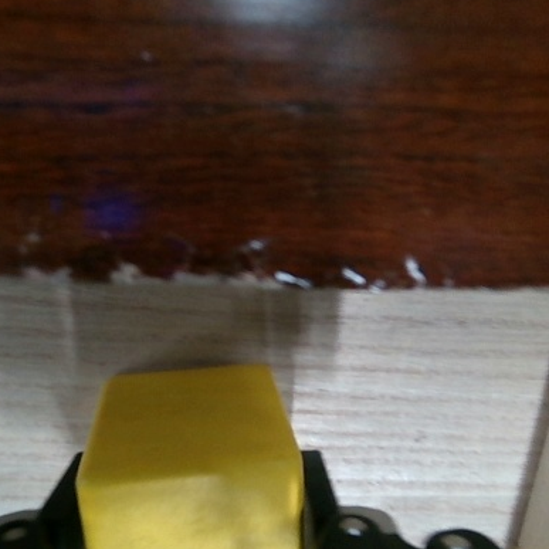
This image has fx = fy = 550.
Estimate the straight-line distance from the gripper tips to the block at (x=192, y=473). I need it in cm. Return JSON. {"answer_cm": 4.9}
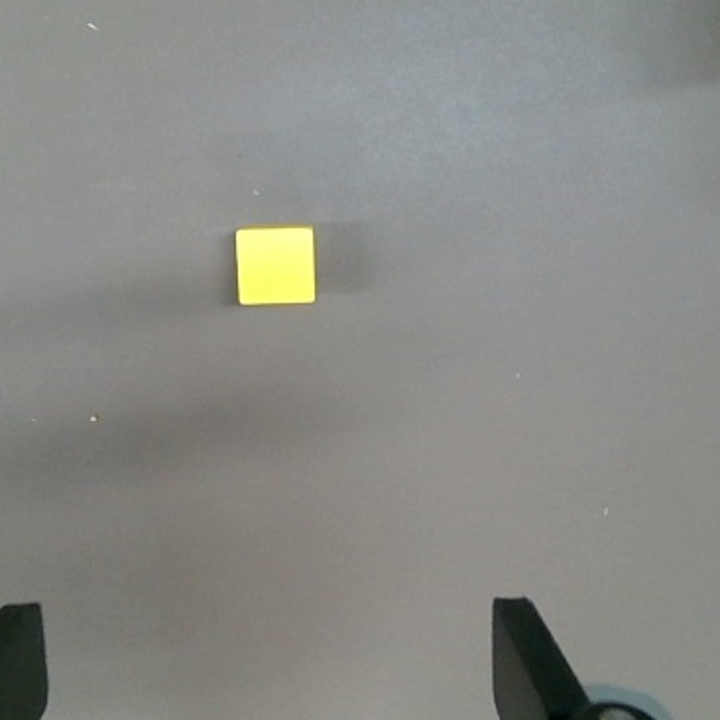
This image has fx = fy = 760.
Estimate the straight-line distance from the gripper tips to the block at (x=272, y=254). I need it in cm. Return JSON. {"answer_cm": 34.7}
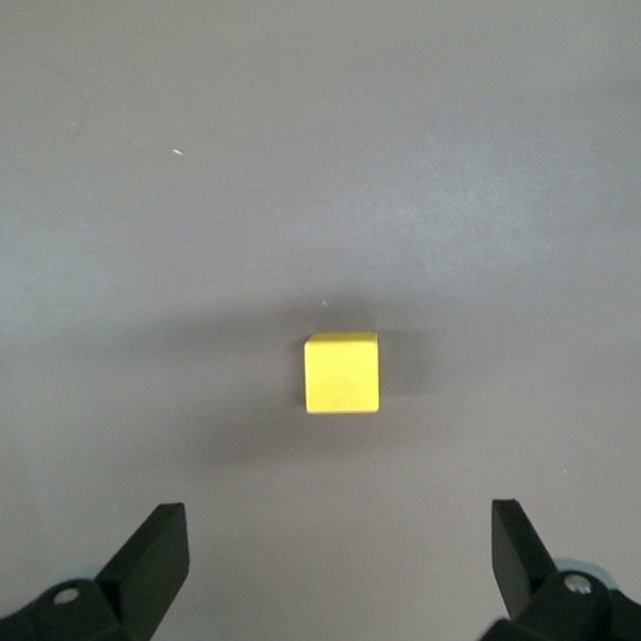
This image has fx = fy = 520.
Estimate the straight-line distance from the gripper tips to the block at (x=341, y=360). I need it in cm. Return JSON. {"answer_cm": 19.0}
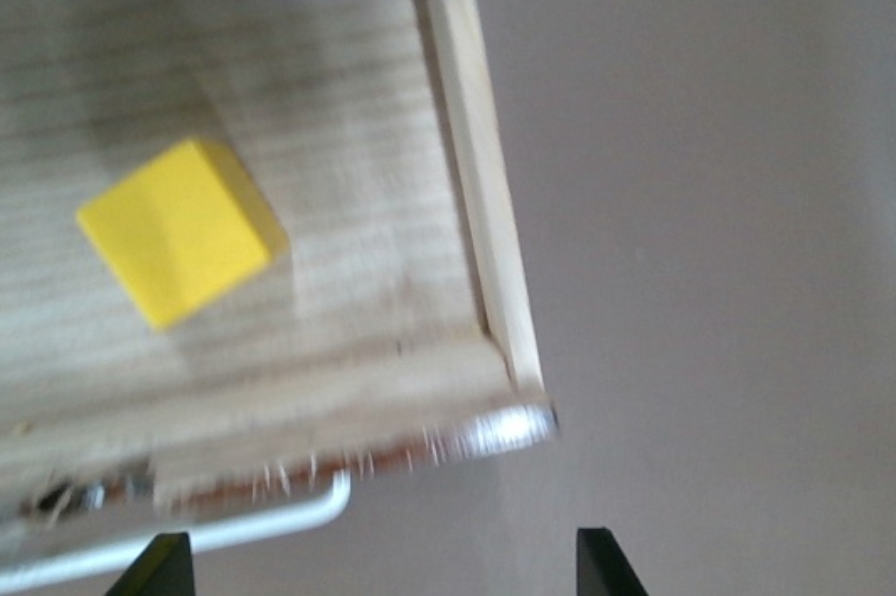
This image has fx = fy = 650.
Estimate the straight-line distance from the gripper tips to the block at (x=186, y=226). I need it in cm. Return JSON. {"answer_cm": 12.4}
